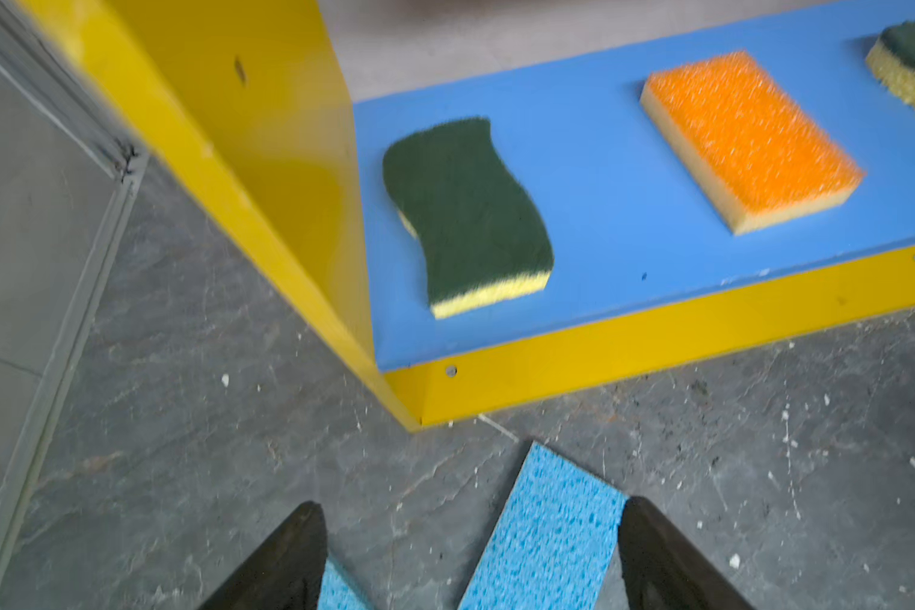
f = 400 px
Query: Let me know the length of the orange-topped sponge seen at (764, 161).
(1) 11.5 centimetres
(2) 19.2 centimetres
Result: (1) 11.5 centimetres
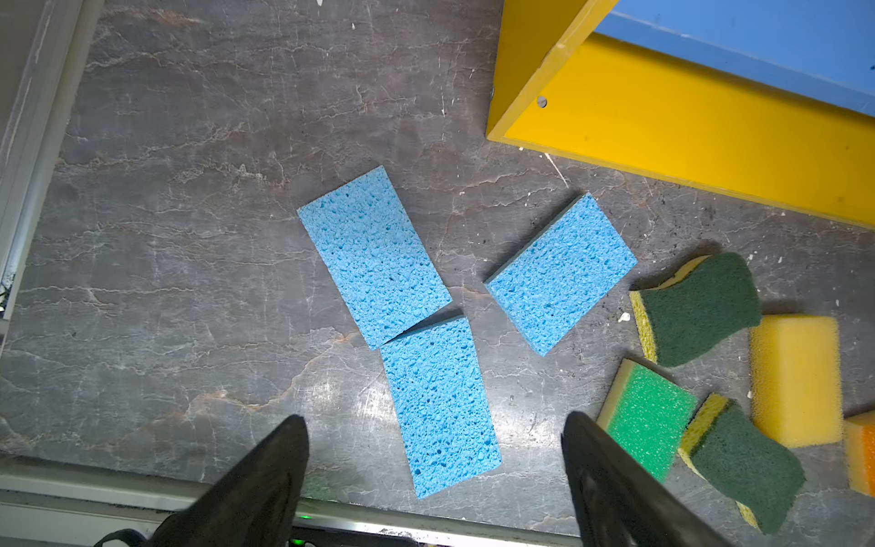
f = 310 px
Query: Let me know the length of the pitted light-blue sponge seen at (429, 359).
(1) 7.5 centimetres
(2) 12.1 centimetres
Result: (2) 12.1 centimetres
